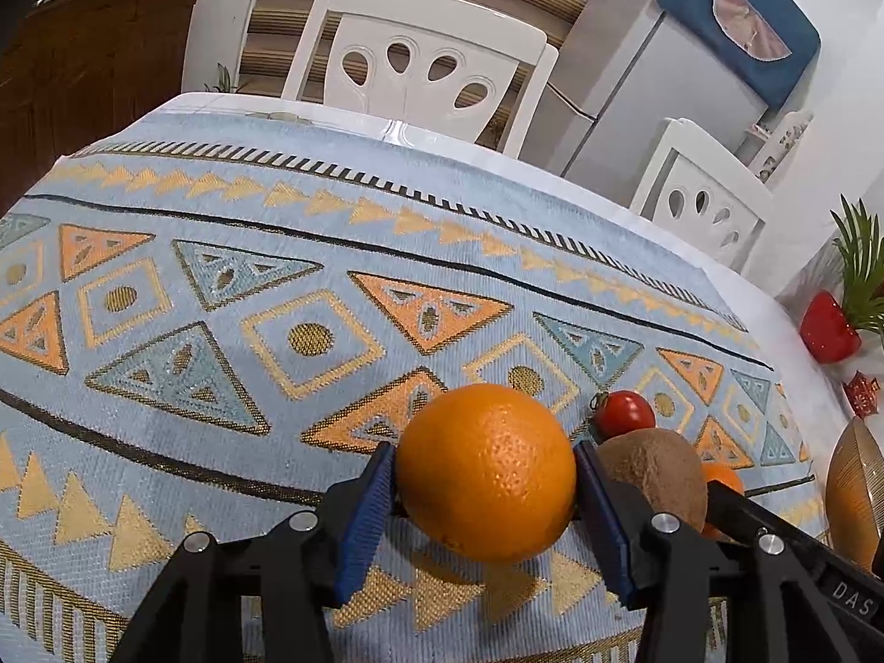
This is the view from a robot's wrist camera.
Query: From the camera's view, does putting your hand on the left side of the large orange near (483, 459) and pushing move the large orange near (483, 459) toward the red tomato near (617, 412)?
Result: yes
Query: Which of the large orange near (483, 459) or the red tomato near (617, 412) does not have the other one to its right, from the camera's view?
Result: the red tomato
